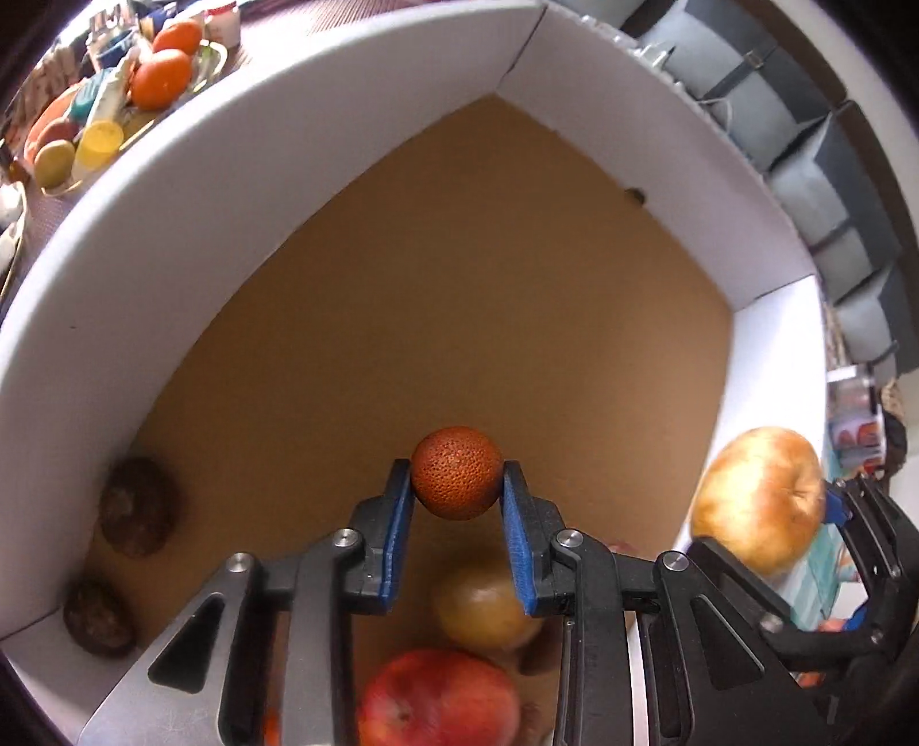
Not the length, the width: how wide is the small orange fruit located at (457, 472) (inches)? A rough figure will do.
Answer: I'd estimate 1 inch.
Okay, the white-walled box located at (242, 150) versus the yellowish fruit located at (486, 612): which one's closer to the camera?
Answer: The white-walled box is the nearer one.
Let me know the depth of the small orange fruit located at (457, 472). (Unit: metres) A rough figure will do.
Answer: The depth is 0.11 metres.
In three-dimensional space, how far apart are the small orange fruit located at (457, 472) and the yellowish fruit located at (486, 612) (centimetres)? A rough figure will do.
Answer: roughly 6 centimetres
